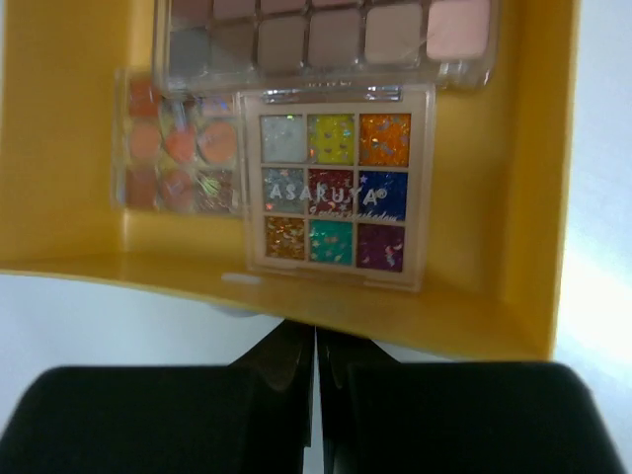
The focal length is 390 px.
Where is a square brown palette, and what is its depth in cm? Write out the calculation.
Position in the image: (337, 183)
Opposite edges: (246, 188), (429, 188)
Size in pixels = 429 − 246 = 183 px
Actual size ≈ 7.4 cm
Depth = focal length × actual size / size in pixels = 390 × 7.4 / 183 = 15.8 cm
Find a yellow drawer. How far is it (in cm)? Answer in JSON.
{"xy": [486, 305], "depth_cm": 13.7}
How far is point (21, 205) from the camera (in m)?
0.151
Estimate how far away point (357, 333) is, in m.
0.098
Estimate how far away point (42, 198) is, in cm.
15.8
